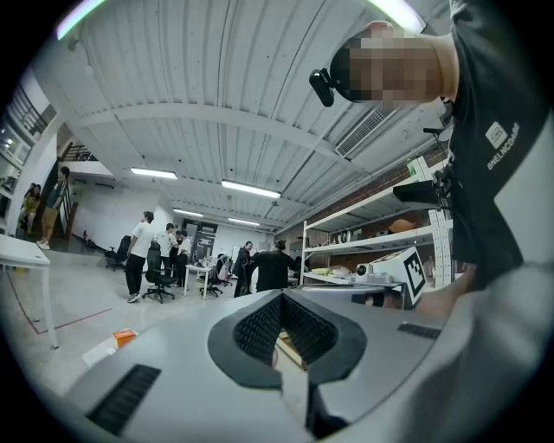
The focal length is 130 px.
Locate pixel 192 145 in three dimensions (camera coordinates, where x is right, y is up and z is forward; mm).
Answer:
(-1533, 1399, 1881)

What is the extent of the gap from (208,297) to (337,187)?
413.9 cm

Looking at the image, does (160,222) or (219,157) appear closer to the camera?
(219,157)

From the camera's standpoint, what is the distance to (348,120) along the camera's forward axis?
4.182 ft

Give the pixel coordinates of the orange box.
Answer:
(124, 337)

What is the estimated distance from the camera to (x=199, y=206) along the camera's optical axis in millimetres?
4637

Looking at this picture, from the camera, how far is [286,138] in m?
1.51

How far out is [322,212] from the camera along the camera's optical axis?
3.12 metres

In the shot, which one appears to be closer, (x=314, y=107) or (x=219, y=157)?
(x=314, y=107)

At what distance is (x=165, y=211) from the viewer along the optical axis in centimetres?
406.4

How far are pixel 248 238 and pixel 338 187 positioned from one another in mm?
3986

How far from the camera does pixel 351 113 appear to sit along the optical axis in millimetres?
1169

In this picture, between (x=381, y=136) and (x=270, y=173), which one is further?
(x=270, y=173)

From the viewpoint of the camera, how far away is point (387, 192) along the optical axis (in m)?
1.01

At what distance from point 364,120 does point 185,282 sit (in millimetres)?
4340

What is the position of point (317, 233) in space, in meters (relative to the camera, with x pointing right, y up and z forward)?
(0.946, -0.230, 3.095)

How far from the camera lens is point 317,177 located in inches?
100.58

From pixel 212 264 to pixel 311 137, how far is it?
3.78 m
